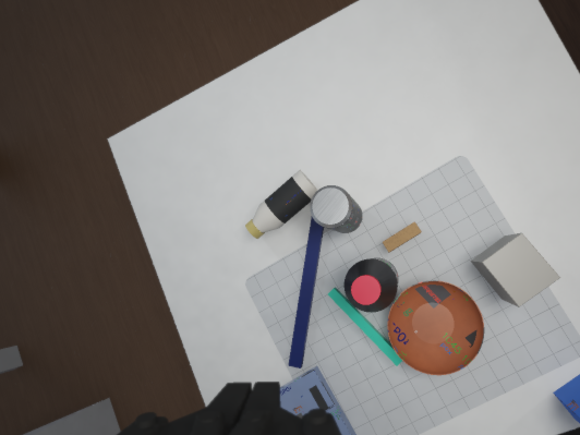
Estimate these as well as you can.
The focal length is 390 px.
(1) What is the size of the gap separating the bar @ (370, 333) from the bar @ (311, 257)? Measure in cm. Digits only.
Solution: 2.4
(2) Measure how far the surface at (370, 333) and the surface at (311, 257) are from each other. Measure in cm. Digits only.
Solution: 14.2
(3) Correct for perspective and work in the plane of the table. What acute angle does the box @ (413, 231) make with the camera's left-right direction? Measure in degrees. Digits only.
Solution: 32
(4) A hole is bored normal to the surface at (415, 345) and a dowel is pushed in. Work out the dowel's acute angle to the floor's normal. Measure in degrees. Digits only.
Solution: 31
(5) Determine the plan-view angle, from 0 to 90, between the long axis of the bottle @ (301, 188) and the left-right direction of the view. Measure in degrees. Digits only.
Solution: 39
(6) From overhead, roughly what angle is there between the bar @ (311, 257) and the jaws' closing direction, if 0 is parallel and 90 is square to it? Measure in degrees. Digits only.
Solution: 80
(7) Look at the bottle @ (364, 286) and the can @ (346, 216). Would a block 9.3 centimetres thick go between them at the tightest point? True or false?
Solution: false
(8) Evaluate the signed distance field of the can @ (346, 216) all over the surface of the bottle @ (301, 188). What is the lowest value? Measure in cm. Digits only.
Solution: 2.3
